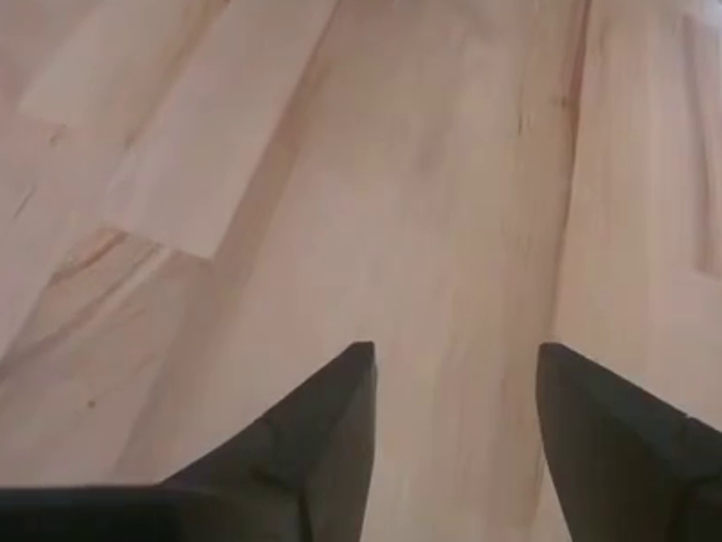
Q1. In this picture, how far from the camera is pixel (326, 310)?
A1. 22.4 cm

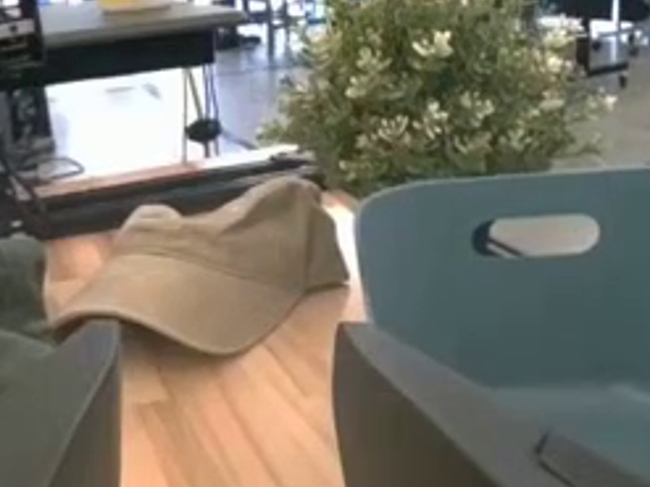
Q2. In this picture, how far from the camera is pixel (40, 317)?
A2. 55.4 cm

